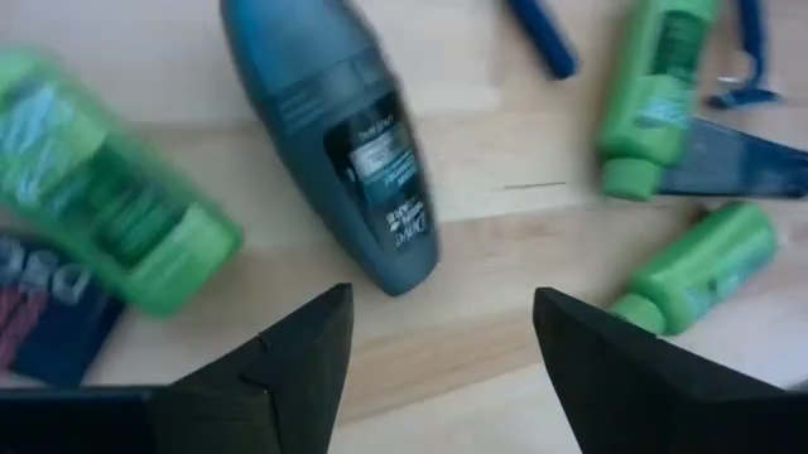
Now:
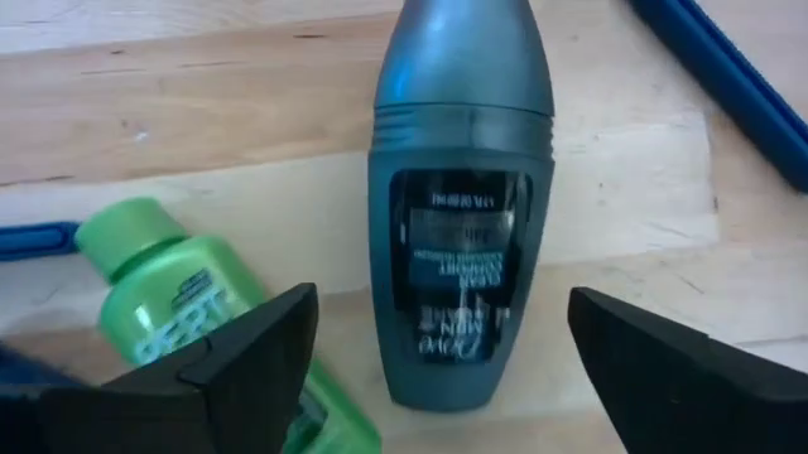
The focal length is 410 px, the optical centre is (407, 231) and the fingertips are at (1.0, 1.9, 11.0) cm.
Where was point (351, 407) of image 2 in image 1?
[208, 205]
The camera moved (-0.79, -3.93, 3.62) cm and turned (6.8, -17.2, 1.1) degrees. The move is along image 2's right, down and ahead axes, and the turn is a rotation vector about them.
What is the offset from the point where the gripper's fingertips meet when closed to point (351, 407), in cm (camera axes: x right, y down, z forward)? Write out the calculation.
In image 1: (208, 205)
Lens distortion: small
Without the rotation = (208, 205) rotated by (-6.8, 17.2, -1.1) degrees = (344, 257)
Shift in y = 257 - 407 = -150 px
Pixels from centre = 257 - 231 = 26 px
Depth = (focal length * move down - pixels from centre * move ahead) / shift = (410 * (-3.93) - 26 * 3.62) / (-150) = (-1611.3 - 94.12) / (-150) = -1705.42 / (-150) = 11.4 cm
Right of the camera = (x - centre x) * depth / focal length = (351 - 407) * 11.4 / 410 = -1.6 cm
Down from the camera = (y - centre y) * depth / focal length = (407 - 231) * 11.4 / 410 = 4.9 cm
Offset = (right, down, depth) - fingertips = (-1.6, 4.9, 11.4) - (1.0, 1.9, 11.0) = (-2.6, 3.0, 0.4) cm
Between the fingers? no
